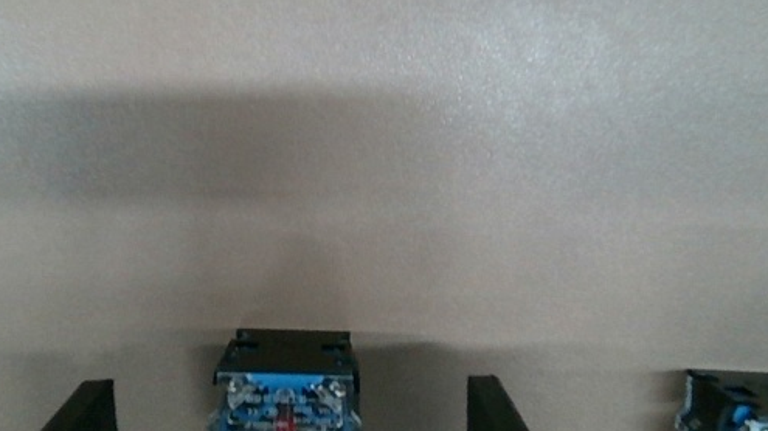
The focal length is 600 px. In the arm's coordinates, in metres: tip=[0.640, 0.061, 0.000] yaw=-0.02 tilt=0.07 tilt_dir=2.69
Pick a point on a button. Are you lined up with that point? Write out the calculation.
Button: pixel (287, 393)
Where the gripper would land: (291, 388)
Error right in the picture ≈ 0.003 m
Error up in the picture ≈ 0.011 m
Picture right, in the arm's axes = (cos(yaw), sin(yaw)) = (cos(-0.02), sin(-0.02)) = (1.000, -0.020)
Picture up, in the arm's axes = (-sin(yaw), cos(yaw)) = (0.020, 1.000)
Move = error right × picture right + error up × picture up = 0.003 × (1.000, -0.020) + 0.011 × (0.020, 1.000) = (0.003, 0.011) m
Target = tip + move = (0.640, 0.061) + (0.003, 0.011) = (0.643, 0.072) m
Length of the move = √(0.003² + 0.011²) = 0.011 m
Lined up (within 0.02 m)? 0.011 < 0.02, so yes
